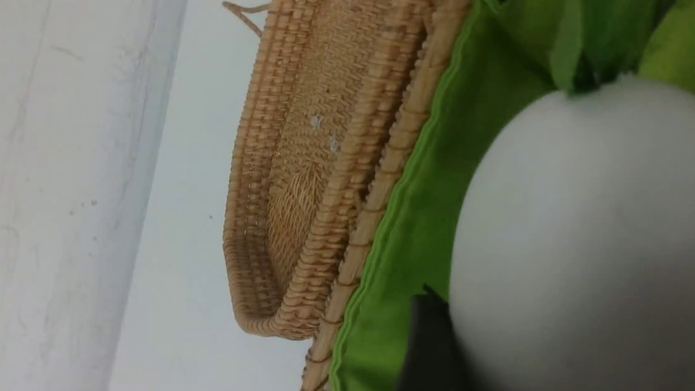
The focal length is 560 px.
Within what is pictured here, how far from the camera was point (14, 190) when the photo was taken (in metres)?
0.462

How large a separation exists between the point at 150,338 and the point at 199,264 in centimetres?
11.4

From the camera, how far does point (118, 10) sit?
44.8 cm

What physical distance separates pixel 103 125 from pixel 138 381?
250 mm

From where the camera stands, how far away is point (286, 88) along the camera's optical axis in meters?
0.346

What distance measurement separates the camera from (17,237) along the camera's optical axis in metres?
0.481

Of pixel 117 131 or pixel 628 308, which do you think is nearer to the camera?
pixel 628 308

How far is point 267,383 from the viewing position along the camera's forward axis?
1.346 feet

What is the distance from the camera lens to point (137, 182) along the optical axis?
526 mm

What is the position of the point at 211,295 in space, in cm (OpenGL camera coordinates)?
(-11.0, -8.1, -45.9)

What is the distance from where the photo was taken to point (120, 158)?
506 millimetres

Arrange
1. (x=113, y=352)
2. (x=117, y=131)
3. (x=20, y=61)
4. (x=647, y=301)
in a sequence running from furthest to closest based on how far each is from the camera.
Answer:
(x=113, y=352), (x=117, y=131), (x=20, y=61), (x=647, y=301)

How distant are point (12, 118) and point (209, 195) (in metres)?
0.157

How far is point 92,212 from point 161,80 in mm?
136

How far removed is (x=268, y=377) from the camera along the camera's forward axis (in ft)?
1.341

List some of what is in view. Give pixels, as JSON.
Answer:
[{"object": "white radish", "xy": [598, 244]}]

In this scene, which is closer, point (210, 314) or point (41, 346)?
point (210, 314)

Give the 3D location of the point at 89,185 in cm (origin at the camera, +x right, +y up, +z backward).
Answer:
(-22.6, 0.9, -50.1)
